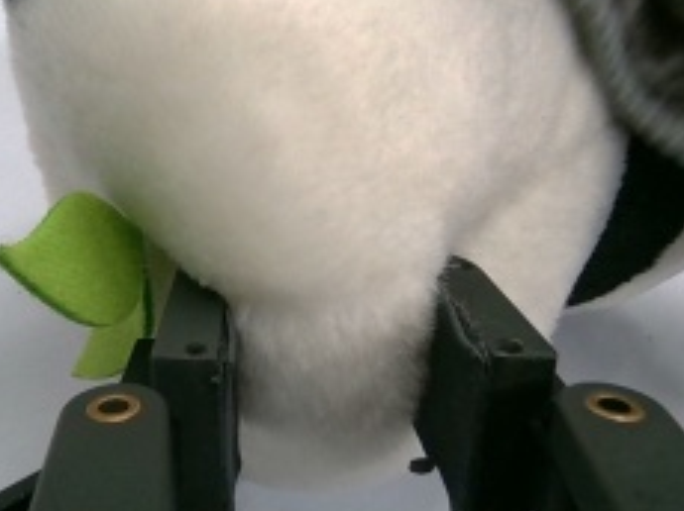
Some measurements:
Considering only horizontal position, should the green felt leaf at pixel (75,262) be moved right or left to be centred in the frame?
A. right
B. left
A.
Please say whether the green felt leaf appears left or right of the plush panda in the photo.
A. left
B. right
A.
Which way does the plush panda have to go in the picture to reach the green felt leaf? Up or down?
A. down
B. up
A.
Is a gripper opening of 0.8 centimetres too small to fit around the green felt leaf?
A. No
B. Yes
B.
